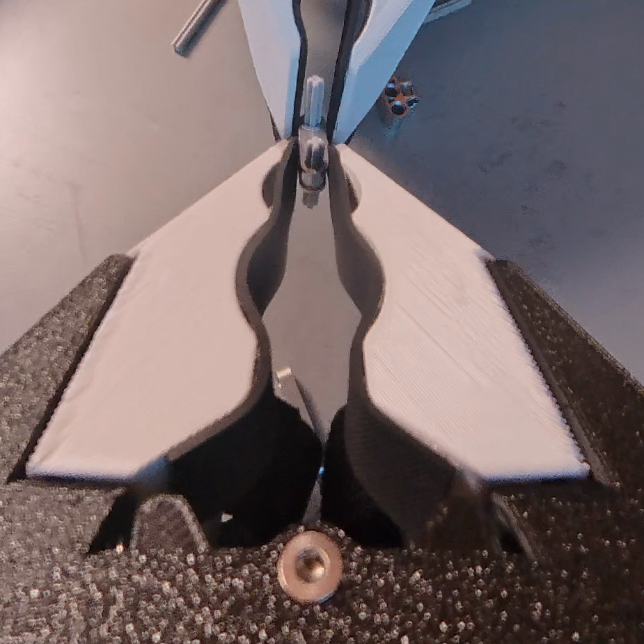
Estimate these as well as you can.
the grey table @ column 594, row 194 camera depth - 20 cm
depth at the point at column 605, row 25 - 22 cm
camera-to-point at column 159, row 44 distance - 19 cm
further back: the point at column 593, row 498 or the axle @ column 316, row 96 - the axle @ column 316, row 96
